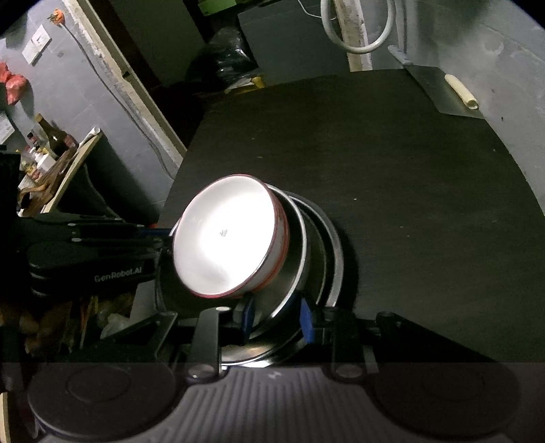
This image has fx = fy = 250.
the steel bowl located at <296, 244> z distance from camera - 15.0 centimetres.
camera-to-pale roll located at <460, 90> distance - 26.4 centimetres.
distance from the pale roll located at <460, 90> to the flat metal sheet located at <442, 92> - 3.2 centimetres.
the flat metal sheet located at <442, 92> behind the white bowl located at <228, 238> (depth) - 12.2 centimetres.
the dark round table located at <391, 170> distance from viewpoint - 25.0 centimetres.
